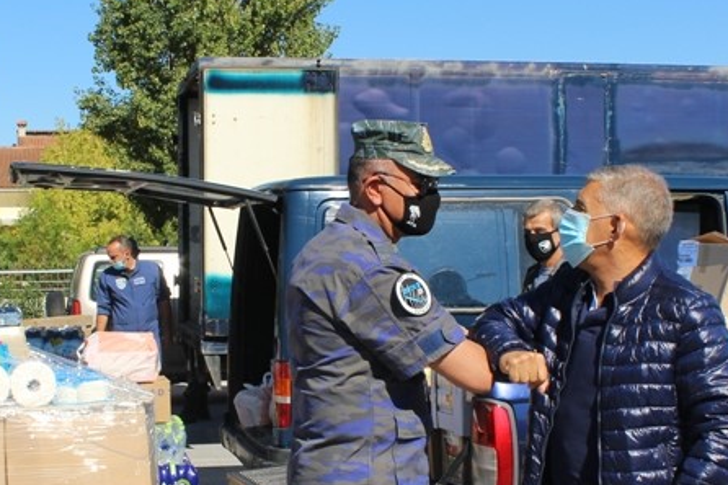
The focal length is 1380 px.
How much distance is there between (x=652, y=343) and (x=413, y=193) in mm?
771

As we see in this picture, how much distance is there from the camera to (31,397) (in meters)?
6.05

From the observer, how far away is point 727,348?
3433 mm

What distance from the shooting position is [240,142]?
11.4m

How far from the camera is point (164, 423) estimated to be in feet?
25.9

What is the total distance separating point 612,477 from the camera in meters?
3.42

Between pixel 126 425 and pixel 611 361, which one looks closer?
pixel 611 361

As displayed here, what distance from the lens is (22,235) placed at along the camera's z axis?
1455 inches

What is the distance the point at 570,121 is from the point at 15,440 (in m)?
7.35

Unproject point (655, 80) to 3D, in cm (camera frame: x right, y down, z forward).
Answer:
(259, -143, 1240)

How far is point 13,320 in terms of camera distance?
7941 mm

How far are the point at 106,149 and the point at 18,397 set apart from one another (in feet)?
73.5

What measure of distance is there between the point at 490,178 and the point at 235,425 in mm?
2111

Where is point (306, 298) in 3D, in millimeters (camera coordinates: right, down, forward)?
(-154, 148, 3652)

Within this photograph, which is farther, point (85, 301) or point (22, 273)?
point (22, 273)

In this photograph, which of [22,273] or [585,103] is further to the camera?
[22,273]

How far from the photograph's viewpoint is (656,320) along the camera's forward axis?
345 centimetres

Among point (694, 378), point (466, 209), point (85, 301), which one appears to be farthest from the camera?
point (85, 301)

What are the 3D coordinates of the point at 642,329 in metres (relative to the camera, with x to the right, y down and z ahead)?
(0.70, 0.22, 3.46)

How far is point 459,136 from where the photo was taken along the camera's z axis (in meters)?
12.0

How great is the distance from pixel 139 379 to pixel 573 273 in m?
5.09

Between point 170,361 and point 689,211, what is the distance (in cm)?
608

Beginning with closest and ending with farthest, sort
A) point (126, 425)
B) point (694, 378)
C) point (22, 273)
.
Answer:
point (694, 378) → point (126, 425) → point (22, 273)
